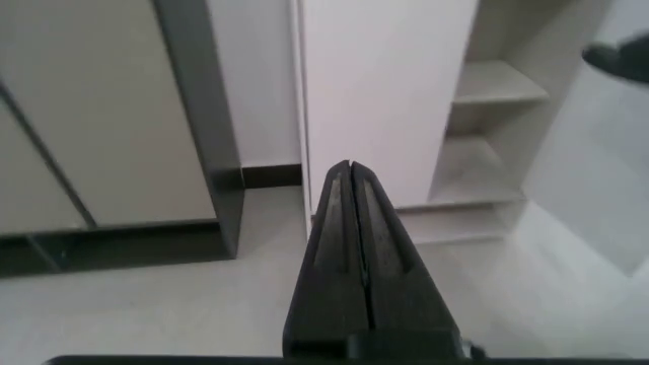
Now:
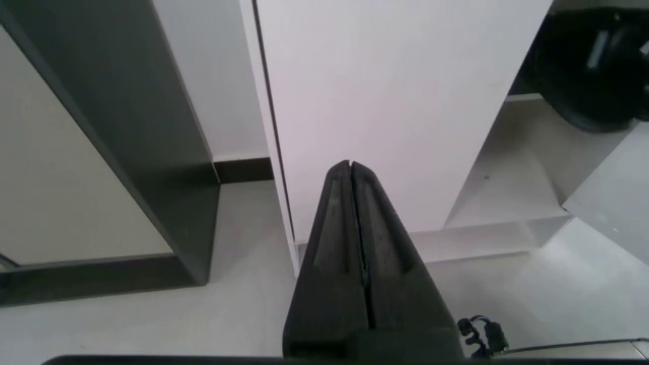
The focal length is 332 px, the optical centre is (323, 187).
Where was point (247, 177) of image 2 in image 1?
[268, 184]
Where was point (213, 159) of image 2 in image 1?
[241, 165]
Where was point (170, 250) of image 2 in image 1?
[214, 218]
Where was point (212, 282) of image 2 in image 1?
[240, 258]
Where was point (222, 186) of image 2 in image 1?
[246, 190]
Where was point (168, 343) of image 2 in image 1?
[204, 302]
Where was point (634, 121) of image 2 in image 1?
[551, 114]
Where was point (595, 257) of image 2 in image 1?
[556, 240]
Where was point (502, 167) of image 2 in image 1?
[472, 165]
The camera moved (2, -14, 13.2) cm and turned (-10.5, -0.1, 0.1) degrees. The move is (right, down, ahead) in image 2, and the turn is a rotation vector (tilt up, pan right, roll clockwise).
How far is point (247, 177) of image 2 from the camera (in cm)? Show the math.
In image 1: (268, 184)
Lens distortion: small
With the camera's turn undone = (268, 184) rotated by (10.5, 0.1, -0.1) degrees = (268, 122)
Shift in y = 122 − 177 = -55 px
Pixels from centre = 122 − 187 = -65 px
Depth = (focal length × move down − pixels from centre × move ahead) / shift = (332 × (-14) − (-65) × 13.2) / (-55) = (-4648 − (-858)) / (-55) = -3790 / (-55) = 68.9 cm
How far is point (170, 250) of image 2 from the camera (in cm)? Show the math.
In image 1: (214, 218)
Lens distortion: small
With the camera's turn undone = (214, 218) rotated by (10.5, 0.1, -0.1) degrees = (215, 157)
Shift in y = 157 − 250 = -93 px
Pixels from centre = 157 − 187 = -30 px
Depth = (focal length × move down − pixels from centre × move ahead) / shift = (332 × (-14) − (-30) × 13.2) / (-93) = (-4648 − (-396)) / (-93) = -4252 / (-93) = 45.7 cm
